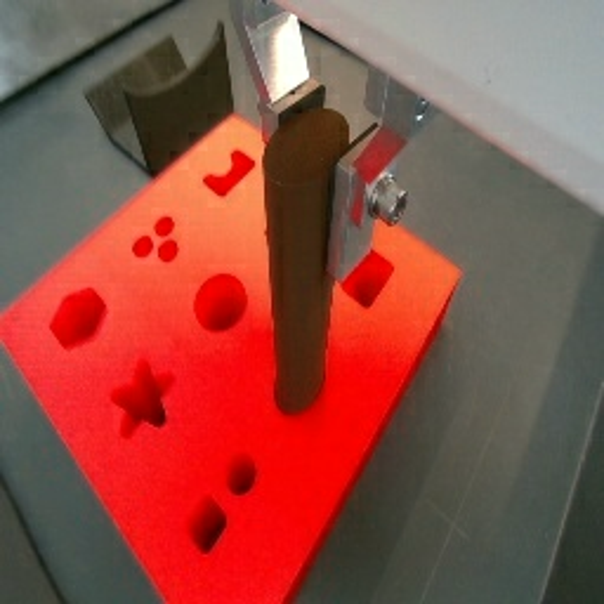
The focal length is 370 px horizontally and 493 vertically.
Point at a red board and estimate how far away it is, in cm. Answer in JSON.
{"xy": [307, 473], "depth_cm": 20.0}
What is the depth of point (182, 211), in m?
0.291
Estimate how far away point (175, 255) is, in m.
0.282
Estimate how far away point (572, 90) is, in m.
0.057
